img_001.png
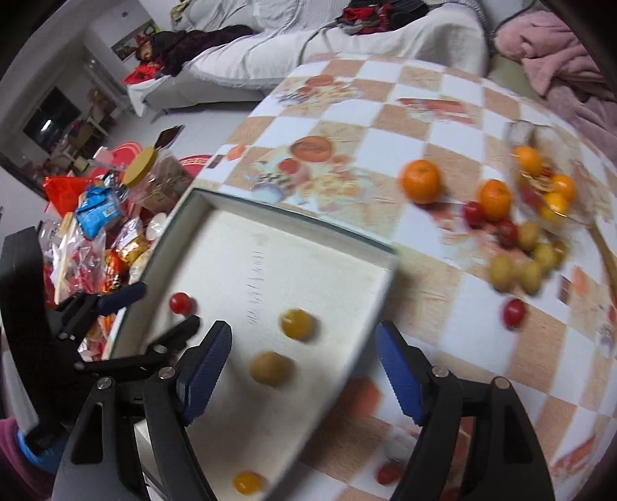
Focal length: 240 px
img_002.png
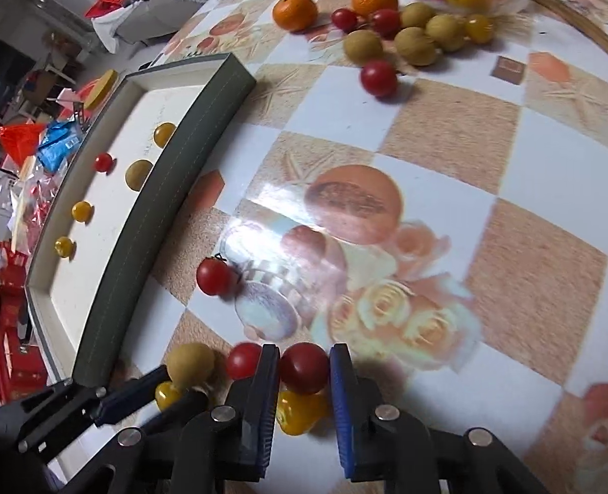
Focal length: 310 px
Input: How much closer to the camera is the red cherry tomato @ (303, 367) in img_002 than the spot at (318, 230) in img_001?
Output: 0.06 m.
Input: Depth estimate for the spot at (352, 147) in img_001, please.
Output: 0.23 m.
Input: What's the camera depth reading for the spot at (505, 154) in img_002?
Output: 0.13 m.
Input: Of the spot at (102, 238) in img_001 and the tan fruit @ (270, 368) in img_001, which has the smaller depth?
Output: The tan fruit @ (270, 368) in img_001.
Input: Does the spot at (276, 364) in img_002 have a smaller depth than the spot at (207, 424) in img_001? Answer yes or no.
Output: Yes.
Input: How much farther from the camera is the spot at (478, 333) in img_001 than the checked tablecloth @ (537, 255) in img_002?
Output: 0.03 m.
